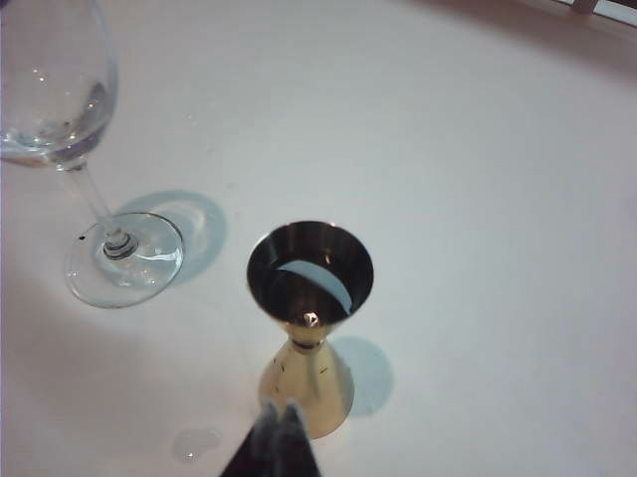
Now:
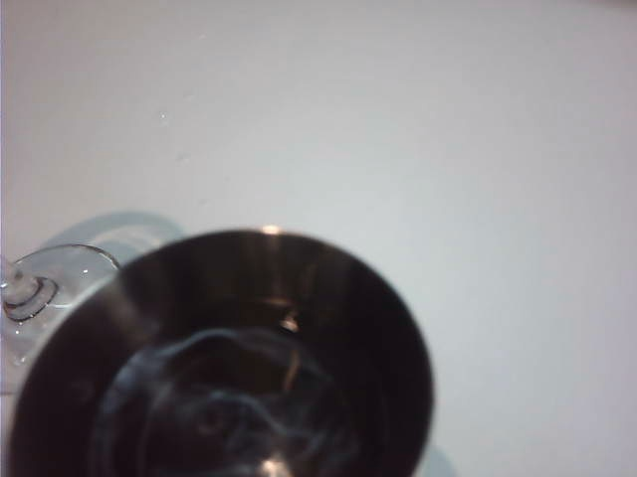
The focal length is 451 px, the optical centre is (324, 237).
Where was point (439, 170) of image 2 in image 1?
[397, 173]
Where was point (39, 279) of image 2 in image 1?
[126, 234]
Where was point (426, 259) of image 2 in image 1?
[385, 233]
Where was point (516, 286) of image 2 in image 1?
[440, 252]
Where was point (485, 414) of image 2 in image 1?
[414, 324]
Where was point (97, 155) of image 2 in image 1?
[147, 146]
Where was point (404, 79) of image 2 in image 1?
[376, 101]
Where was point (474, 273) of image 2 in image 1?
[415, 243]
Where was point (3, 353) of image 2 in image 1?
[104, 282]
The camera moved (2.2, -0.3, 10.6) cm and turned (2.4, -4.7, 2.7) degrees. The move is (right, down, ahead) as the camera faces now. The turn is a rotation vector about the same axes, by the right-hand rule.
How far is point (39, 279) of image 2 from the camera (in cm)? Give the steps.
Same point in image 1: (126, 234)
Lens distortion: small
Without the rotation = (126, 234) rotated by (-2.4, 4.7, -2.7) degrees = (169, 261)
Shift in x = 169 − 39 = 130 px
Pixels from centre = 169 − 324 = -155 px
Depth = (focal length × move right − pixels from centre × move ahead) / shift = (451 × 2.2 − (-155) × 10.6) / 130 = (992.2 − (-1643)) / 130 = 2635.2 / 130 = 20.3 cm
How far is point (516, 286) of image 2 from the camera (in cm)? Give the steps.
Same point in image 1: (440, 252)
Lens distortion: small
Without the rotation = (440, 252) rotated by (-2.4, 4.7, -2.7) degrees = (482, 265)
Shift in x = 482 − 516 = -34 px
Pixels from centre = 482 − 324 = 158 px
Depth = (focal length × move right − pixels from centre × move ahead) / shift = (451 × 2.2 − 158 × 10.6) / (-34) = (992.2 − 1674.8) / (-34) = -682.6 / (-34) = 20.1 cm
